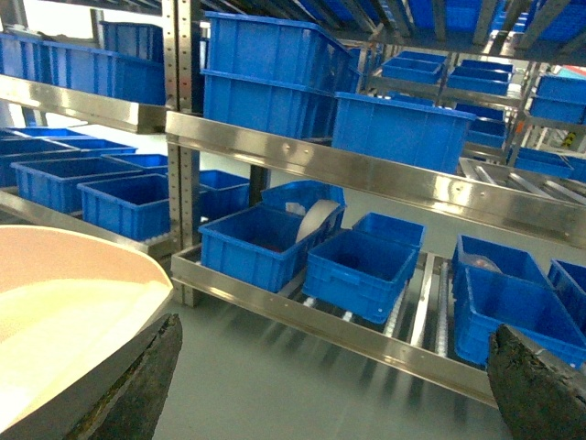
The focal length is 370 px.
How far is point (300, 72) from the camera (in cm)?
102.6
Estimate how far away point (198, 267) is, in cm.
141.5
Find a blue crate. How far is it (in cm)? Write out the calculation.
Position in the image: (424, 137)
Edge pixels: (337, 117), (463, 144)
Size in pixels = √((463 - 337)² + (144 - 117)²) = 129 px
True size ≈ 32.9 cm
Distance from the camera = focal length · true size / size in pixels = 370 · 32.9 / 129 = 94.4 cm
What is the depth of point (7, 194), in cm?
181.1
